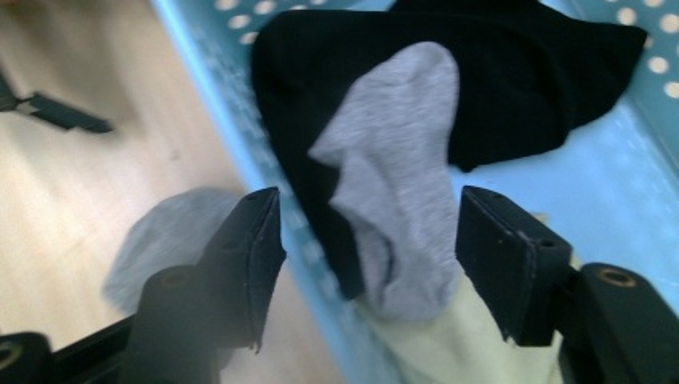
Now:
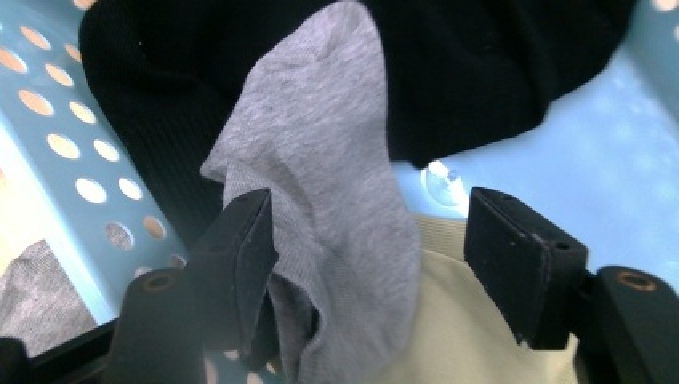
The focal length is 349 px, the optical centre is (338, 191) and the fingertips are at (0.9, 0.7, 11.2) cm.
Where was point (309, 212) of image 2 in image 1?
[392, 191]
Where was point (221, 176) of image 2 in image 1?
[330, 158]
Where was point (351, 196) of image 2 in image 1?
[418, 184]
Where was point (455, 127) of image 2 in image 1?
[497, 142]
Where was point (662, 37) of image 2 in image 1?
[655, 91]
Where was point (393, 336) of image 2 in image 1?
[443, 292]
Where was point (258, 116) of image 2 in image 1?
[360, 117]
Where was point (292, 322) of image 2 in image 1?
[375, 267]
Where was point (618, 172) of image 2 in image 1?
[618, 191]
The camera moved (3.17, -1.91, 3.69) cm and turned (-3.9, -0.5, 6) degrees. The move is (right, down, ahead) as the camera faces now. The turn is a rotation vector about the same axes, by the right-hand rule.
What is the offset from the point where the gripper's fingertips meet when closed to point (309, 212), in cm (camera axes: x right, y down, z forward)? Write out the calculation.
Match in image 1: (392, 191)
Lens distortion: small
Corrected for the turn = (392, 191) rotated by (3.9, 0.5, -6) degrees = (394, 161)
Disparity in x = 394 - 309 = 85 px
Pixels from centre = 394 - 338 = 56 px
Depth = (focal length * move right - pixels from centre * move ahead) / disparity = (349 * 3.17 - 56 * 3.69) / 85 = (1106.33 - 206.64) / 85 = 899.69 / 85 = 10.6 cm
Right of the camera = (x - centre x) * depth / focal length = (309 - 338) * 10.6 / 349 = -0.9 cm
Down from the camera = (y - centre y) * depth / focal length = (212 - 191) * 10.6 / 349 = 0.6 cm
Offset = (right, down, depth) - fingertips = (-0.9, 0.6, 10.6) - (0.9, 0.7, 11.2) = (-1.8, -0.1, -0.6) cm
Between the fingers? yes
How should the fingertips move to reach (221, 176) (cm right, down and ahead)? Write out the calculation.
Match in image 1: (330, 158)
Lens distortion: small
Corrected for the turn = (330, 158) rotated by (3.9, 0.5, -6) degrees = (328, 135)
Disparity in x = 328 - 221 = 107 px
Pixels from centre = 328 - 338 = -10 px
Depth = (focal length * move right - pixels from centre * move ahead) / disparity = (349 * 3.17 - (-10) * 3.69) / 107 = (1106.33 - (-36.9)) / 107 = 1143.23 / 107 = 10.7 cm
Right of the camera = (x - centre x) * depth / focal length = (221 - 338) * 10.7 / 349 = -3.6 cm
Down from the camera = (y - centre y) * depth / focal length = (176 - 191) * 10.7 / 349 = -0.5 cm
Offset = (right, down, depth) - fingertips = (-3.6, -0.5, 10.7) - (0.9, 0.7, 11.2) = (-4.5, -1.2, -0.5) cm
Between the fingers? maybe
